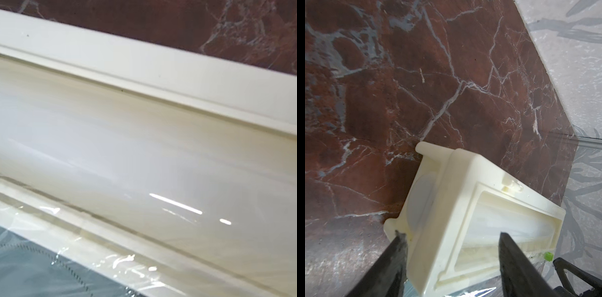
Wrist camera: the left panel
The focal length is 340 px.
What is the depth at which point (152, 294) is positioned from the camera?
0.463 ft

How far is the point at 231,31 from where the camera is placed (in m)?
0.211

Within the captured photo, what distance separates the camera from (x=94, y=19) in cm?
25.4

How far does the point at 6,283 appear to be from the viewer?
0.758ft

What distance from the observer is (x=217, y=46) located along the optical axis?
0.213 m

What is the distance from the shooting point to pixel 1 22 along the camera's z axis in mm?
175

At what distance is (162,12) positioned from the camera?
9.16 inches

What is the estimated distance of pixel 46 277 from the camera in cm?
22.1
